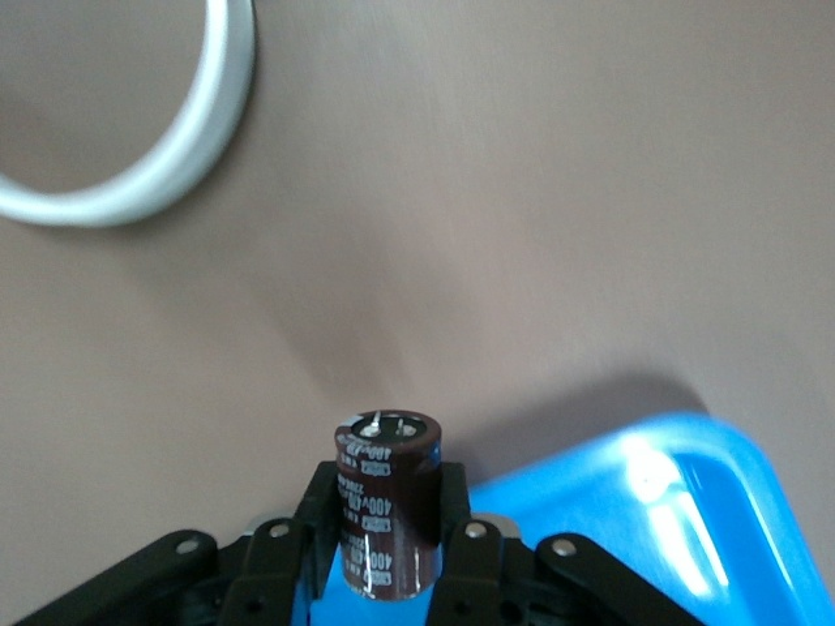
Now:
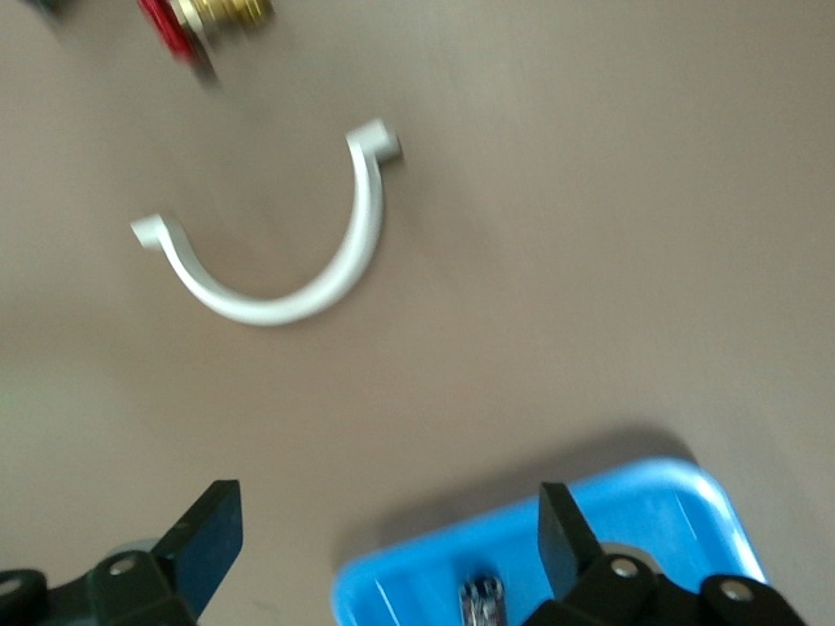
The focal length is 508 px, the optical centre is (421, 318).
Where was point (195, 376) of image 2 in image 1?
out of view
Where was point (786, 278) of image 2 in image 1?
out of view
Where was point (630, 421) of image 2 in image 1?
[622, 369]
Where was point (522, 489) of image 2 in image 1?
[469, 474]
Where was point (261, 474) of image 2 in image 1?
[82, 471]
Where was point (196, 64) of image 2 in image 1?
out of view
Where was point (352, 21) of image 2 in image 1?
out of view
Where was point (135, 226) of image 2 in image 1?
out of view
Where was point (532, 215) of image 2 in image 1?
[484, 65]
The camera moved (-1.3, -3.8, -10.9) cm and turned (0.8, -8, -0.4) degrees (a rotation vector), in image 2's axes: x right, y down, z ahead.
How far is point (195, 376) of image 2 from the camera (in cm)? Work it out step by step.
In image 1: out of view, so can't triangulate
Depth by eye ≈ 38.7 cm
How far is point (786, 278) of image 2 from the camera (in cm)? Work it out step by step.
In image 1: out of view, so can't triangulate
Depth by eye ≈ 28.4 cm
